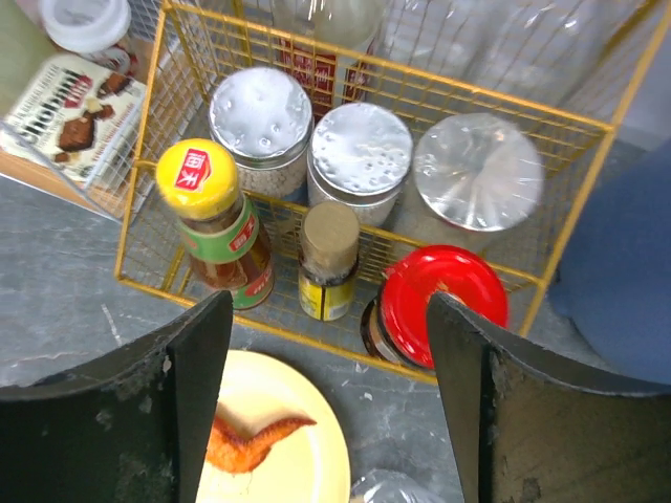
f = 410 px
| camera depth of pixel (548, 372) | 77 mm. |
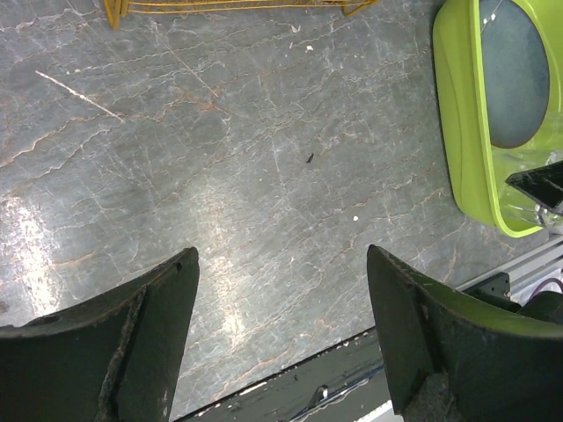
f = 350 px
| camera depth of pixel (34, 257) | 273 mm. |
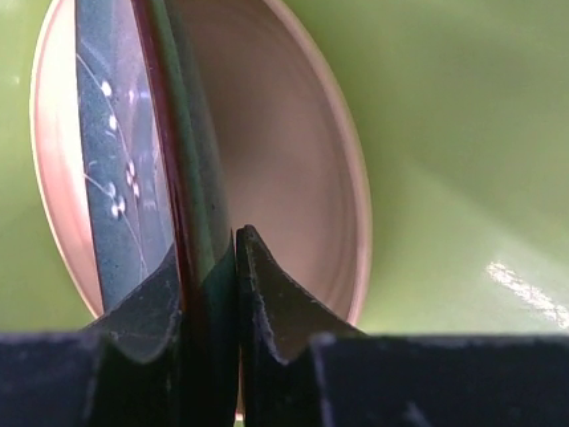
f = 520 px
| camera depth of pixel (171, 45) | 93 mm. |
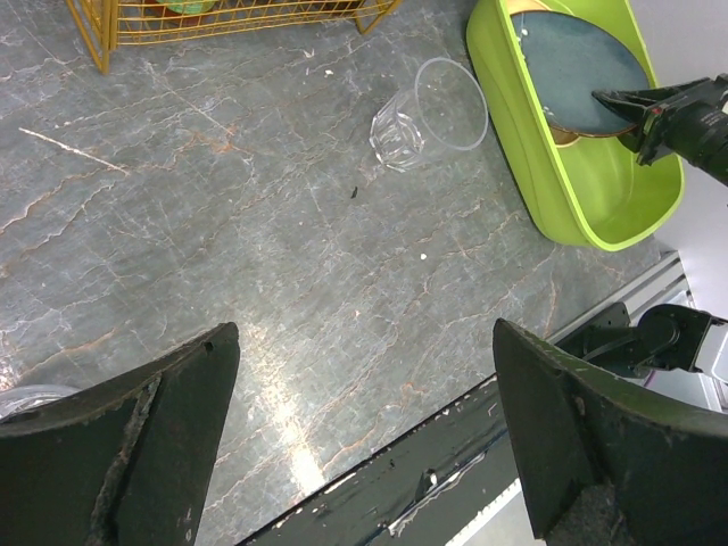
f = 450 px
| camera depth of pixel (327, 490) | 377 mm. |
